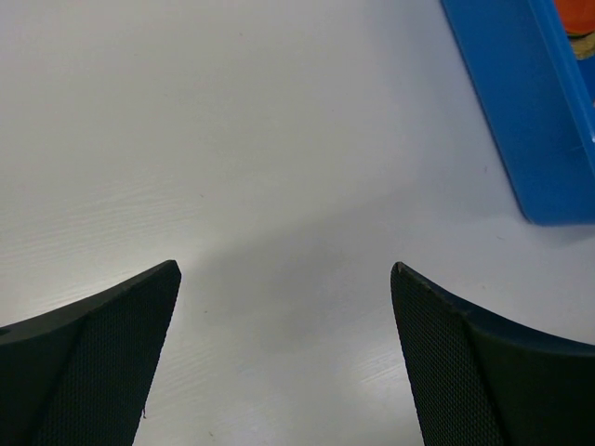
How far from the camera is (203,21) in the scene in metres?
0.434

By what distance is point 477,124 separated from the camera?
1.656 ft

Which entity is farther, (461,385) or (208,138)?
(208,138)

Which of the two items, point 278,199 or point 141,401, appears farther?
point 278,199

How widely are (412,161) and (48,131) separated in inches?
16.53

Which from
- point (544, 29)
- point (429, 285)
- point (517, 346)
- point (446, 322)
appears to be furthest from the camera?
point (544, 29)

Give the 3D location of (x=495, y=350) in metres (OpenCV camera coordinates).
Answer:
(0.038, 0.024, 0.068)

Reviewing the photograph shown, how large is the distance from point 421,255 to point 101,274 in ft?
1.201

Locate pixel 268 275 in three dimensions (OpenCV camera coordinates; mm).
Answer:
(-33, 55, 409)

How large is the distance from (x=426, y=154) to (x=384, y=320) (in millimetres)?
221

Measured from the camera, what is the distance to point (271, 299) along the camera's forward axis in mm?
407

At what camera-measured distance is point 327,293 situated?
42.3 cm

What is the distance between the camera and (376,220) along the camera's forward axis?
0.449 metres

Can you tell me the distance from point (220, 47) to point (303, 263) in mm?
275

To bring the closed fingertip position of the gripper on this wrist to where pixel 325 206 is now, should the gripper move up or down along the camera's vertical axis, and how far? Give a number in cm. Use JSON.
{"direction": "up", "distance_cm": 4.0}

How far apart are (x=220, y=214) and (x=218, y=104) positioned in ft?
0.425

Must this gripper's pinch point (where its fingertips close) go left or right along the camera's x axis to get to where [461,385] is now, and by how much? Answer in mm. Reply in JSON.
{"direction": "right", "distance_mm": 44}

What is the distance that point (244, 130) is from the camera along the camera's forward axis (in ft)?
1.399

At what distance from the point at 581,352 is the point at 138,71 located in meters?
0.459

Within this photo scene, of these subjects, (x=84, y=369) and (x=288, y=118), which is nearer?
(x=84, y=369)

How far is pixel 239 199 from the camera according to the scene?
0.413 m

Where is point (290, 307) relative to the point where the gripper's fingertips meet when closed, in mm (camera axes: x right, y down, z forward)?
(-2, 74, 261)

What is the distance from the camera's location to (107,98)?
396 mm

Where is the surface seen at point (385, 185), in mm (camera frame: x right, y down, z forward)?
(110, -52, 459)

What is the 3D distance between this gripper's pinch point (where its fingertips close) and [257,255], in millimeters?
264

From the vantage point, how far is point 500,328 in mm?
81

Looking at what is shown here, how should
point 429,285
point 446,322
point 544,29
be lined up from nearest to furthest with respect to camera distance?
point 446,322, point 429,285, point 544,29
